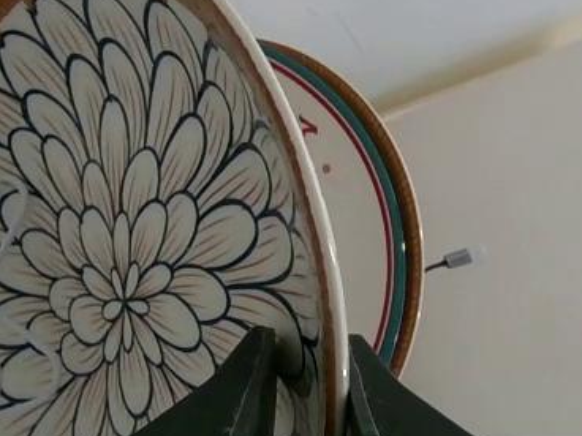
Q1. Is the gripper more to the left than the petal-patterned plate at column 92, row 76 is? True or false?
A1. False.

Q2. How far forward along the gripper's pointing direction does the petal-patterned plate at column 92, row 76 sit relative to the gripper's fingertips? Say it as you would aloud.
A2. Eight centimetres.

